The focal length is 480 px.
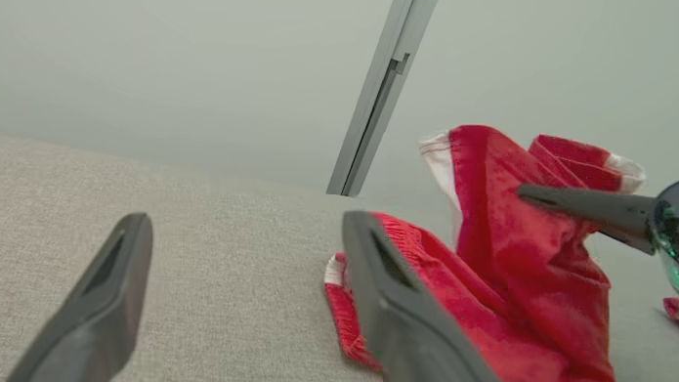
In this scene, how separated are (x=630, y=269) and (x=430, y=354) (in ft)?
2.051

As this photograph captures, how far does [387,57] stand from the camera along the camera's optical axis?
778 millimetres

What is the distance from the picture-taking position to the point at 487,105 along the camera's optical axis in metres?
0.867

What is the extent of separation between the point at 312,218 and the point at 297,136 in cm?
36.4

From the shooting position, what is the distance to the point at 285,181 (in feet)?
2.738

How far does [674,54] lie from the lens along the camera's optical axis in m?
0.889

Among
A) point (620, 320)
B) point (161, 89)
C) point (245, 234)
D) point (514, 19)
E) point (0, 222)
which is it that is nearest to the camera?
point (0, 222)

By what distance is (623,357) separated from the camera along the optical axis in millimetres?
412

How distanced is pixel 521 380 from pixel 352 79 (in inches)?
21.90

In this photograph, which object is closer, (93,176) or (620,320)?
(93,176)

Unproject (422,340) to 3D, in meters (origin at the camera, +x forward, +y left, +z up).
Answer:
(0.077, -0.012, -0.022)

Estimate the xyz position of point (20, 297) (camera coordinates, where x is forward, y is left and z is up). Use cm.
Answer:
(25.0, 18.0, -6.2)

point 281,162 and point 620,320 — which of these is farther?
point 281,162

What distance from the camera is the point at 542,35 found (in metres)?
0.825

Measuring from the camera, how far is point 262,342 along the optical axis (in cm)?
28.6

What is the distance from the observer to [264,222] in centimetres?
41.7

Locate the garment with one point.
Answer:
(513, 289)
